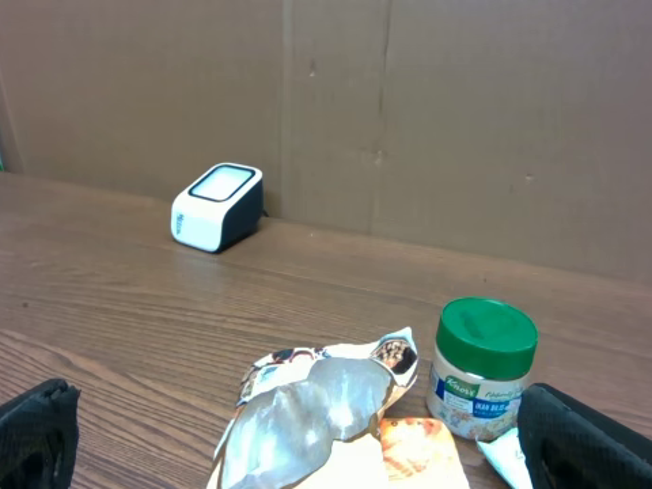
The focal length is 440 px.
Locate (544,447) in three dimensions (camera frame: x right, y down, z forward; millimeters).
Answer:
(43, 40, 87)

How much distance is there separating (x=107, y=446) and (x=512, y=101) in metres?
0.536

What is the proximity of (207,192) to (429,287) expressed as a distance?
0.316 meters

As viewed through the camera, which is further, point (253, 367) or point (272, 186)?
point (272, 186)

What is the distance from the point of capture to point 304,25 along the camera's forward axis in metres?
0.578

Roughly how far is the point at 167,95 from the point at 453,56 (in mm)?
448

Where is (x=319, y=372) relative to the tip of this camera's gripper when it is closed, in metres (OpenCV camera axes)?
(-0.001, 0.057, 0.221)

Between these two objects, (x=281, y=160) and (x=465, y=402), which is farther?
(x=281, y=160)

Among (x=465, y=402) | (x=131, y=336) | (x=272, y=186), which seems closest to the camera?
(x=465, y=402)

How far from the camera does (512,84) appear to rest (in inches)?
20.54

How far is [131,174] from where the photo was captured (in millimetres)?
812

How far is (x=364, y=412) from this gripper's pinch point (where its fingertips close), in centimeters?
19.7

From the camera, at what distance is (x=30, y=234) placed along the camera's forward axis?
2.009ft

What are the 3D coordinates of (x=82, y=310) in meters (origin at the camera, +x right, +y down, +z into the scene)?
(-0.254, 0.068, 0.446)

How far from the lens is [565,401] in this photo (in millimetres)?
83

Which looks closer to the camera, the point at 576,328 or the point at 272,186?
the point at 576,328

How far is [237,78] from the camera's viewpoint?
2.116ft

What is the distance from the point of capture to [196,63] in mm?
663

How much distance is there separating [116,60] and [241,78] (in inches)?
9.98

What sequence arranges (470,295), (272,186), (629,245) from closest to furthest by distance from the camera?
(470,295) < (629,245) < (272,186)

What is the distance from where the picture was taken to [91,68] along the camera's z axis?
2.482ft

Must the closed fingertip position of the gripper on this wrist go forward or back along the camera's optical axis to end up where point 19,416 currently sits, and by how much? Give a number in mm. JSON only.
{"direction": "back", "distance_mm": 21}

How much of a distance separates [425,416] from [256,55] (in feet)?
1.702

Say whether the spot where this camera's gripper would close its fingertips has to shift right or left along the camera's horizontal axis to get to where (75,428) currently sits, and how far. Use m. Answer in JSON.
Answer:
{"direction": "left", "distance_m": 0.051}

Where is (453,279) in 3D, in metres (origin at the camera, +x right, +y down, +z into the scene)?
(0.154, 0.042, 0.542)

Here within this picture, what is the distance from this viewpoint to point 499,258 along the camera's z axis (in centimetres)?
59.9

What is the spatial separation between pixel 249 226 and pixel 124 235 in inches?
7.13
